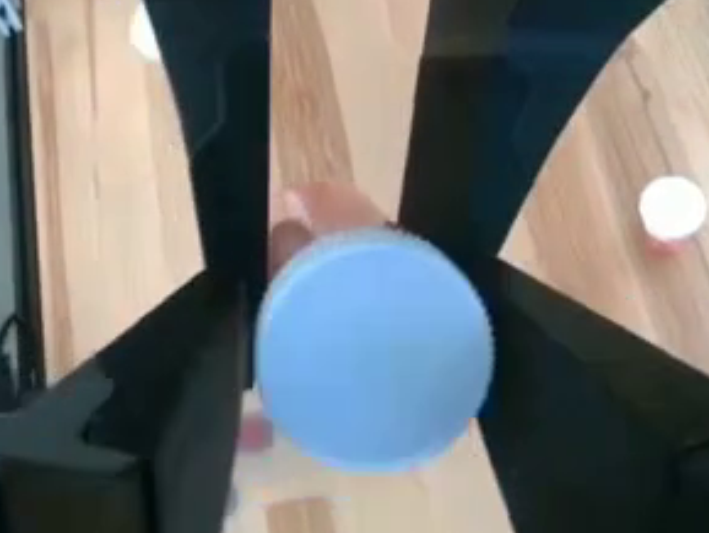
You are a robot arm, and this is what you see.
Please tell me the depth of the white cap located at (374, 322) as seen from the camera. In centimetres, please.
9.0 centimetres
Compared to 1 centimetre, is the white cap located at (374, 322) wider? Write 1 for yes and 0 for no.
1
